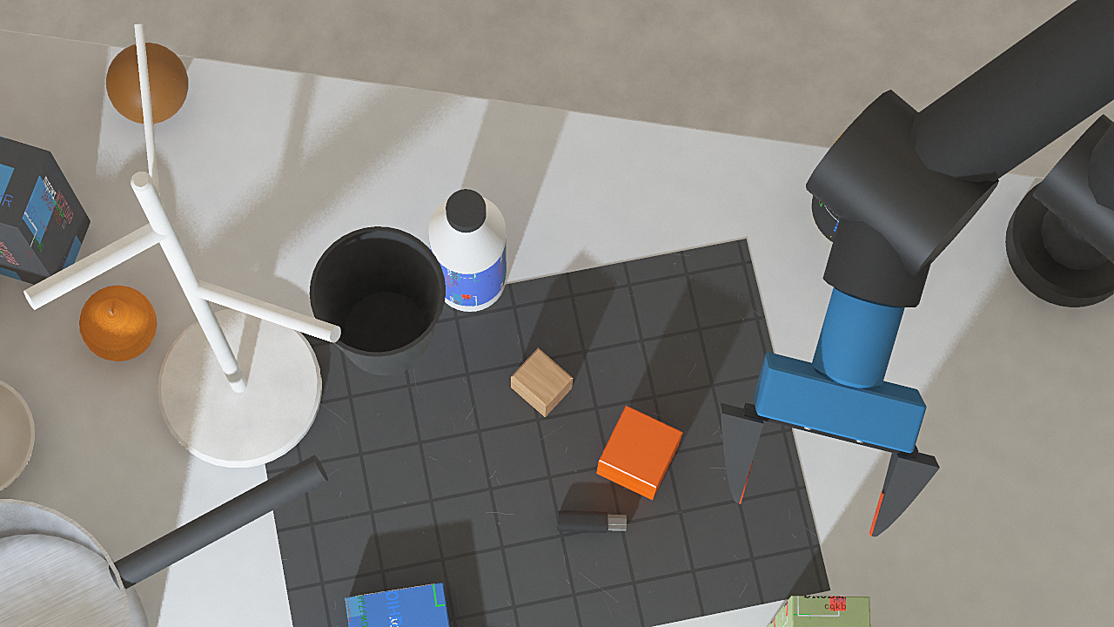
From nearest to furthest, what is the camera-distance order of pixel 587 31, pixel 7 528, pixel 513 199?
pixel 7 528 < pixel 513 199 < pixel 587 31

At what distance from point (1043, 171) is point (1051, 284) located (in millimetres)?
835

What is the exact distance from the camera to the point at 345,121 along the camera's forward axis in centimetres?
184.1

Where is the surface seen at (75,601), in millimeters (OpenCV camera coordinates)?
(-376, 224, 1721)

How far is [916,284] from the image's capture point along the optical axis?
1.37 metres

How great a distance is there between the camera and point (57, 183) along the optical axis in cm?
169.4

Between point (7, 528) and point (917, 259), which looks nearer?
point (917, 259)

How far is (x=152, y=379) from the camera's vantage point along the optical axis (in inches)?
69.92

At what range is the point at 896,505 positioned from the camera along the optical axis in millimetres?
1416

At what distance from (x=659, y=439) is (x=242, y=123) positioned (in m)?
0.44

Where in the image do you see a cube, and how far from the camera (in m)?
[639,452], 1.716 m

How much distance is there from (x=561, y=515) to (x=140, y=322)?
0.36m

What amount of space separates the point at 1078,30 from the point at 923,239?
153 mm

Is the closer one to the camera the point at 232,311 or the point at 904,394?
the point at 904,394

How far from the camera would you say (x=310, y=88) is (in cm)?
184.8

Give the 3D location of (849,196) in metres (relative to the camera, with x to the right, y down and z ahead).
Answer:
(0.179, -0.072, 1.352)

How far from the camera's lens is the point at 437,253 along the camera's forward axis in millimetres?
1682

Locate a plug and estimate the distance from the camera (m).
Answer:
(590,522), 1.736 m

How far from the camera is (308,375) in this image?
1.76 metres
